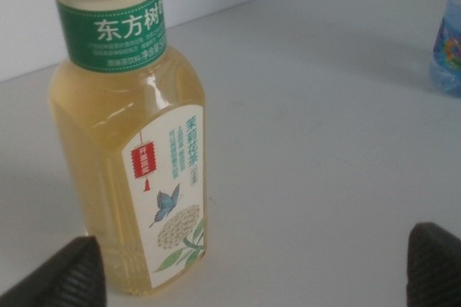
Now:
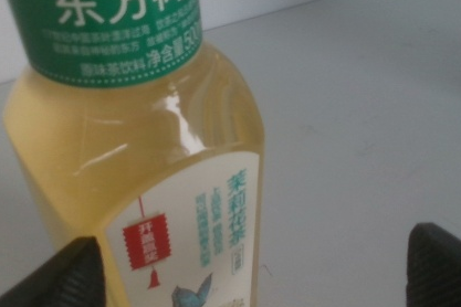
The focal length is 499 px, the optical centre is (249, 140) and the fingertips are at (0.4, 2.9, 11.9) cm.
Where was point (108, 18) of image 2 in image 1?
[123, 35]
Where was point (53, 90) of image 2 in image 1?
[86, 75]
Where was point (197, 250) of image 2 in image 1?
[170, 166]
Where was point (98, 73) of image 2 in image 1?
[116, 64]
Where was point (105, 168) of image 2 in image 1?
[121, 117]
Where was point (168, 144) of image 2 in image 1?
[151, 103]
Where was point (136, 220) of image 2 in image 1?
[138, 145]
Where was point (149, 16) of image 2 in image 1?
[143, 33]
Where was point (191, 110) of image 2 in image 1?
[161, 84]
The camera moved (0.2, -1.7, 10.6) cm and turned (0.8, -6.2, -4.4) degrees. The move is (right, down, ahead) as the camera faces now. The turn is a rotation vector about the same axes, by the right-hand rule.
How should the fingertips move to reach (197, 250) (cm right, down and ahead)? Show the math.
Same point in image 1: (170, 166)
Lens distortion: small
Without the rotation = (170, 166) rotated by (-0.8, 6.2, 4.4) degrees = (223, 169)
Shift in y = 169 − 250 = -81 px
Pixels from centre = 169 − 140 = 29 px
Depth = (focal length × move down − pixels from centre × move ahead) / shift = (499 × (-1.7) − 29 × 10.6) / (-81) = (-848.3 − 307.4) / (-81) = -1155.7 / (-81) = 14.3 cm
Right of the camera = (x − centre x) × depth / focal length = (197 − 249) × 14.3 / 499 = -1.5 cm
Down from the camera = (y − centre y) × depth / focal length = (250 − 140) × 14.3 / 499 = 3.2 cm
From the fingertips = (right, down, depth) − fingertips = (-1.5, 3.2, 14.3) − (0.4, 2.9, 11.9) = (-1.9, 0.3, 2.4) cm
Between the fingers? no
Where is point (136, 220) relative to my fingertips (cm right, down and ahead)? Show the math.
Same point in image 1: (138, 145)
Lens distortion: small
Without the rotation = (138, 145) rotated by (-0.8, 6.2, 4.4) degrees = (193, 145)
Shift in y = 145 − 220 = -75 px
Pixels from centre = 145 − 140 = 5 px
Depth = (focal length × move down − pixels from centre × move ahead) / shift = (499 × (-1.7) − 5 × 10.6) / (-75) = (-848.3 − 53) / (-75) = -901.3 / (-75) = 12.0 cm
Right of the camera = (x − centre x) × depth / focal length = (136 − 249) × 12.0 / 499 = -2.7 cm
Down from the camera = (y − centre y) × depth / focal length = (220 − 140) × 12.0 / 499 = 1.9 cm
From the fingertips = (right, down, depth) − fingertips = (-2.7, 1.9, 12.0) − (0.4, 2.9, 11.9) = (-3.1, -1.0, 0.1) cm
Between the fingers? maybe
